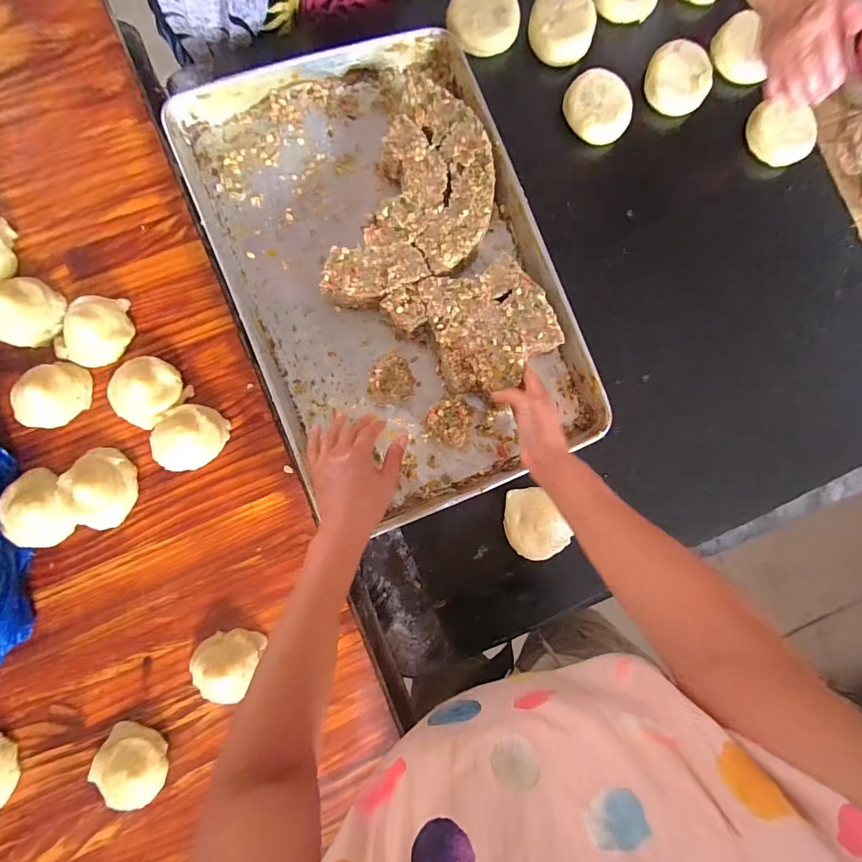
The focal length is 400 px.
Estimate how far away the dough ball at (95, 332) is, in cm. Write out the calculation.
Edge pixels: (55, 339), (134, 338)
True span ~ 9.4 cm
Span in the image = sqrt((134 - 55)**2 + (339 - 338)**2) = 79 px
Distance from the camera = focal length * true span / span in the image = 400 * 9.4 / 79 = 47.6 cm
